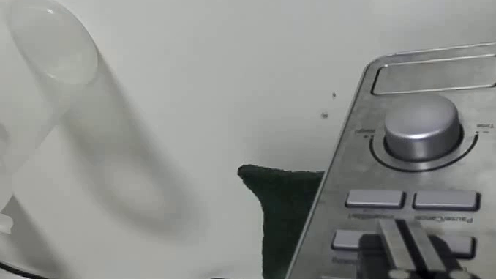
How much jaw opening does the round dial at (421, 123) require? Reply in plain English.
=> I'd put it at 3.1 cm.
